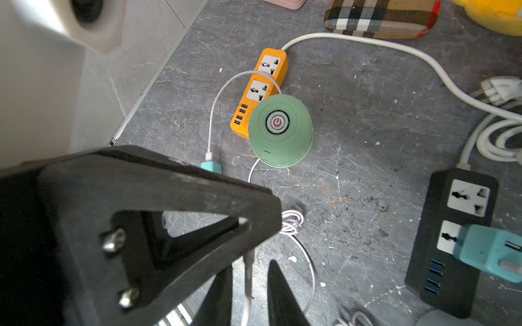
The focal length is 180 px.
from the fingertips, is the green grinder at column 280, row 129 under 0.2m away
Return a boolean.
true
from the fingertips, is the orange power strip at column 264, row 81 under 0.4m away
Return a boolean.
true
